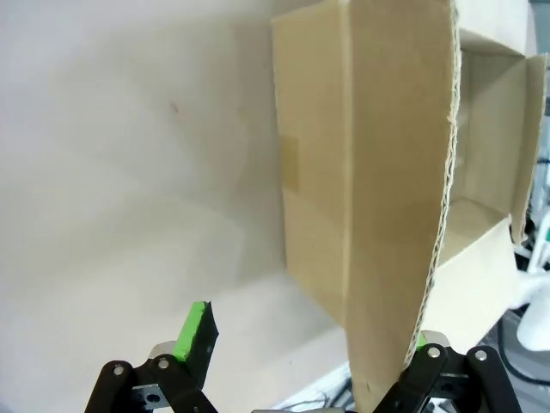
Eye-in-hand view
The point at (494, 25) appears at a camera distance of 23.2cm.
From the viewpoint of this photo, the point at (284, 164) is 27.6cm away.
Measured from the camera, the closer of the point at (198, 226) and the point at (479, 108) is the point at (198, 226).
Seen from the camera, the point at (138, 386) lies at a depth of 8.4cm.
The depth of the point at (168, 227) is 25.3cm.
